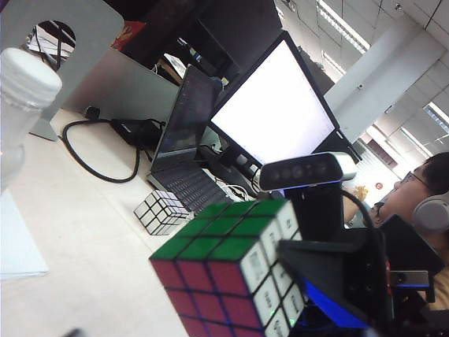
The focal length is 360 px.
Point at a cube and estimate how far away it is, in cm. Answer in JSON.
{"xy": [161, 212], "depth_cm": 61.5}
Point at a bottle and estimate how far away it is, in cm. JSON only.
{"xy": [30, 86], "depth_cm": 23.8}
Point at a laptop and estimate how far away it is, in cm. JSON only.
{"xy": [176, 173], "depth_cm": 89.1}
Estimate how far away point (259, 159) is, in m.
1.37
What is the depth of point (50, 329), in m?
0.34
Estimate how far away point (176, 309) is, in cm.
18.9
